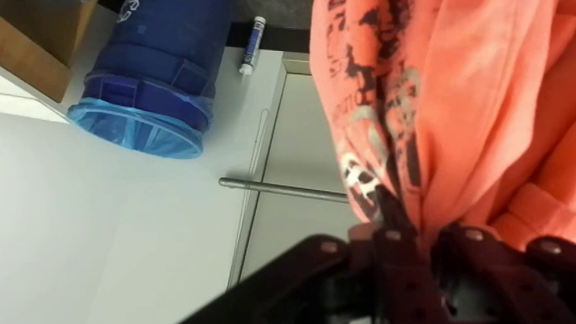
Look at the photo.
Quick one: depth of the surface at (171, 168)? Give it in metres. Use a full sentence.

From the lens, the surface at (171, 168) is about 2.44 m away.

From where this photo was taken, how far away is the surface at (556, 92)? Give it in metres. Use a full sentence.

Along the camera's viewing axis, the surface at (556, 92) is 0.15 m out.

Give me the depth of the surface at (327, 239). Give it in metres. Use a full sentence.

The range from the camera to the surface at (327, 239) is 0.12 m.

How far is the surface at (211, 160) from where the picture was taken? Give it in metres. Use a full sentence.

The distance from the camera to the surface at (211, 160) comes out to 2.45 m.

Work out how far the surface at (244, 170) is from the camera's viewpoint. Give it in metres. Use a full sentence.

The surface at (244, 170) is at a depth of 2.41 m.

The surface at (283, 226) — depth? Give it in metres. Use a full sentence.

Seen from the camera, the surface at (283, 226) lies at a depth of 2.33 m.

